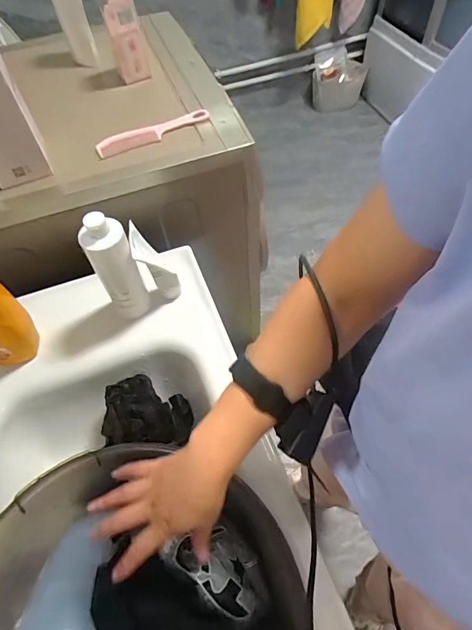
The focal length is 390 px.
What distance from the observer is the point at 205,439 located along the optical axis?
366 millimetres

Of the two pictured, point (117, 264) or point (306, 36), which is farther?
point (306, 36)

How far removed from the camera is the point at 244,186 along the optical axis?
2.556ft

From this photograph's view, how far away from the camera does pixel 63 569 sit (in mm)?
521

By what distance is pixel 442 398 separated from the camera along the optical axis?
0.801 ft

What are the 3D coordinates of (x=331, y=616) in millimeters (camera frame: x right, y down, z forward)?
(115, 363, 474)

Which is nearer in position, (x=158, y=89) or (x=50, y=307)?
(x=50, y=307)

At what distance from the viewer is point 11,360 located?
0.602 m

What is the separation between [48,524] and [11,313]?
283 millimetres

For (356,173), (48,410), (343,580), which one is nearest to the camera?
(48,410)

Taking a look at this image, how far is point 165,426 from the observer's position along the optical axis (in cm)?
59.2

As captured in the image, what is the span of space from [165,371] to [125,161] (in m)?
0.364

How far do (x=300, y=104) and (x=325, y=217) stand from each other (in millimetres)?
600

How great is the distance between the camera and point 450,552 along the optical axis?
27.2 centimetres

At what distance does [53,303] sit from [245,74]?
5.097 ft

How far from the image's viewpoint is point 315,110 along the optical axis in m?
2.028

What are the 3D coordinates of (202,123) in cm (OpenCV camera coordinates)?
(-6.0, -34.8, 71.7)

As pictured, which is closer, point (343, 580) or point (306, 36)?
point (343, 580)

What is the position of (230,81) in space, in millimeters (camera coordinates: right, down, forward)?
(-26, -1046, 1772)

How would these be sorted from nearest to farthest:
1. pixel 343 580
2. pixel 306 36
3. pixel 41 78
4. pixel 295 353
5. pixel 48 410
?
pixel 295 353 → pixel 48 410 → pixel 41 78 → pixel 343 580 → pixel 306 36

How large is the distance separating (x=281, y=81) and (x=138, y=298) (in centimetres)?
166.2

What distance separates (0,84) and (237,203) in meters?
0.433

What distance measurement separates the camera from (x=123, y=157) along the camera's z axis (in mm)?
679
